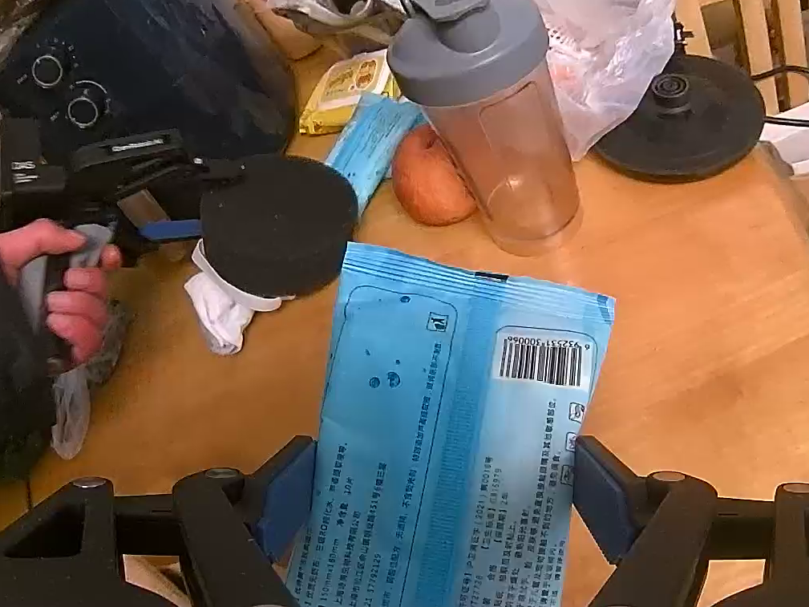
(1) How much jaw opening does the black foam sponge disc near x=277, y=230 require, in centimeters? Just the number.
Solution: 11.5
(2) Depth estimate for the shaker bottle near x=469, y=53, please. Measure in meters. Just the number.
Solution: 0.281
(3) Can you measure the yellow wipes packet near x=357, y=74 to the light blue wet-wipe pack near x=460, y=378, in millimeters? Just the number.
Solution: 485
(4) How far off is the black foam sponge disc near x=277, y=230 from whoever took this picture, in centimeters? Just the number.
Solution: 42.5
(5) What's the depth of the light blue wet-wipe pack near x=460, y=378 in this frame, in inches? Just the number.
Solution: 5.7
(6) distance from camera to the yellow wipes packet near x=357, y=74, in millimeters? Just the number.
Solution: 556
